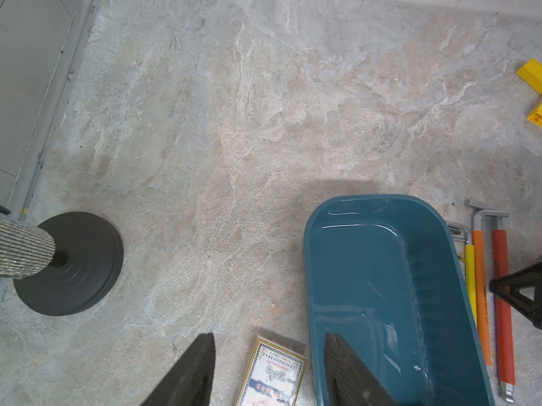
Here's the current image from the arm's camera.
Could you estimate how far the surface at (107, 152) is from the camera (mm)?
314 mm
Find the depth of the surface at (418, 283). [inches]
10.9 in
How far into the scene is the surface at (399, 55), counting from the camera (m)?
0.401 m
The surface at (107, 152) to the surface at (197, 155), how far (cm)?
12.0 cm
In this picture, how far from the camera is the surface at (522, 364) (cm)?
26.6 cm
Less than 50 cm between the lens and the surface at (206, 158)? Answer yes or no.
yes
